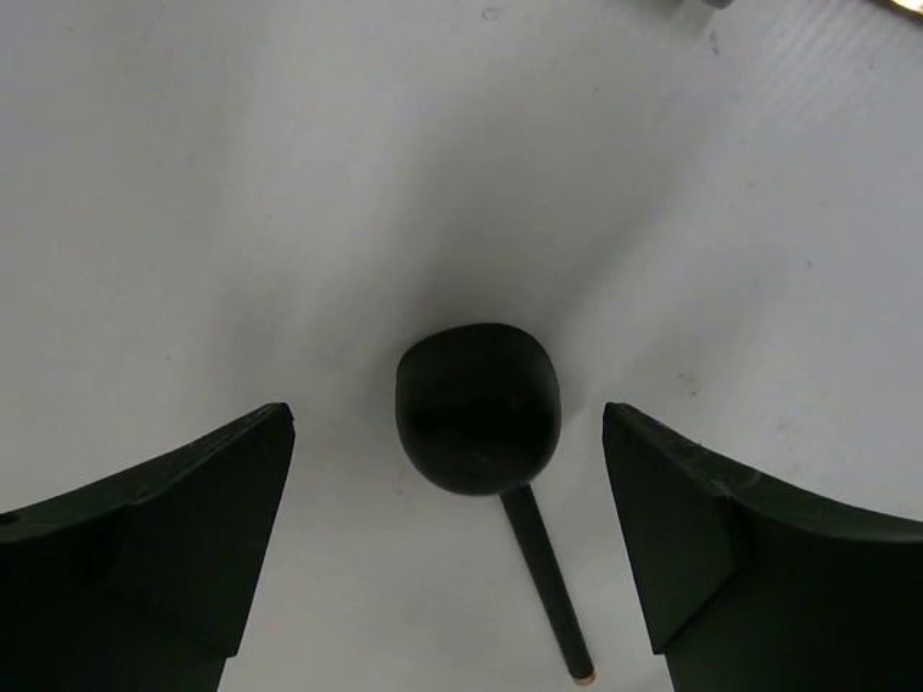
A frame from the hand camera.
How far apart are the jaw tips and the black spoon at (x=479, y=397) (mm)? roughly 17 mm
